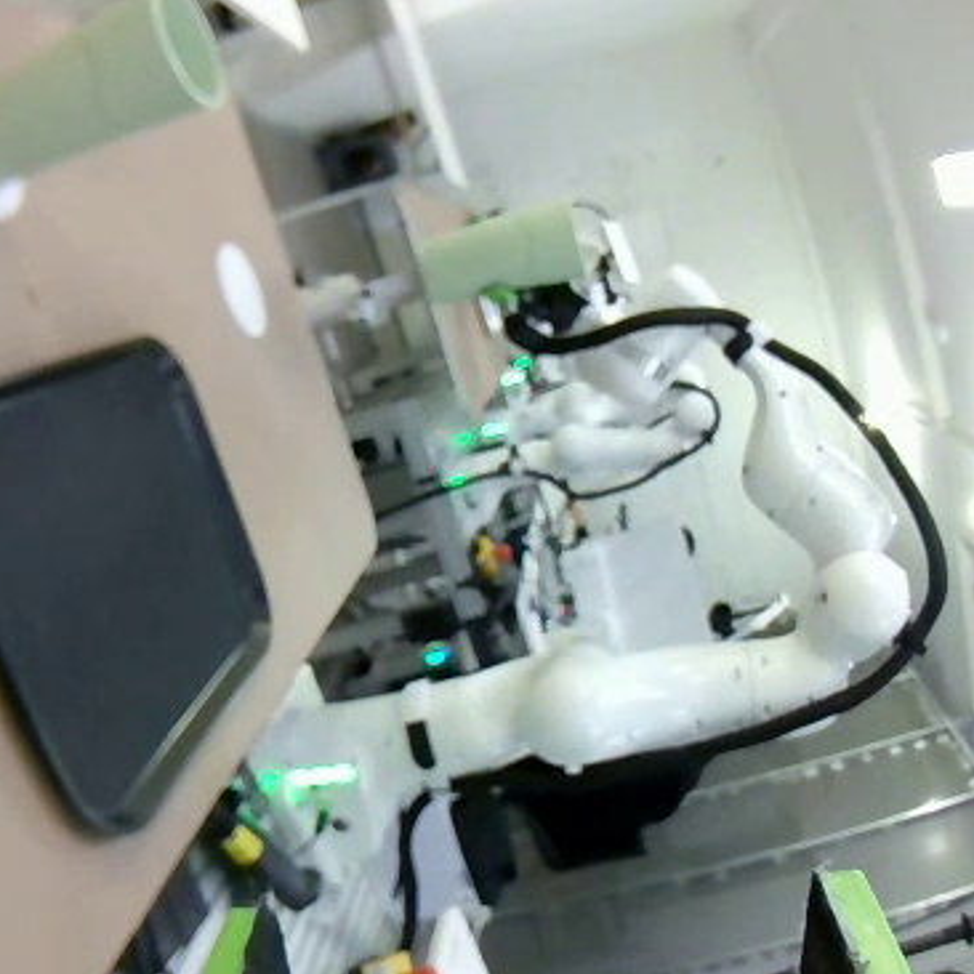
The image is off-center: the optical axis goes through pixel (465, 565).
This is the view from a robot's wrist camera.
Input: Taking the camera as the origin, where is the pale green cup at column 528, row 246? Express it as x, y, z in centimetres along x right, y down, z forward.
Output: (6.6, -33.0, 96.1)
